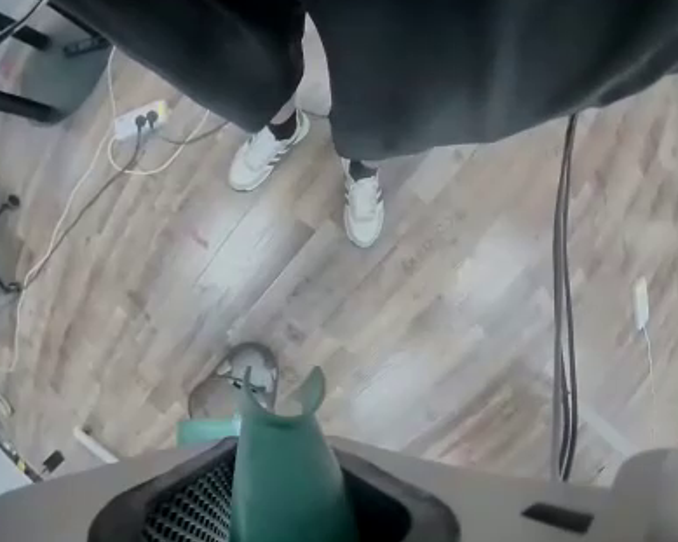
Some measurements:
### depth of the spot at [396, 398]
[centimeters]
Estimated at 88.8cm.

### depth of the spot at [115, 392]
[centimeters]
Estimated at 76.2cm.

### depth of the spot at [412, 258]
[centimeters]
Estimated at 82.6cm.

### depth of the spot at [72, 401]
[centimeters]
Estimated at 74.2cm.

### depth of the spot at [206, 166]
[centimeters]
Estimated at 71.7cm.

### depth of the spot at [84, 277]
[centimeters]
Estimated at 69.5cm.

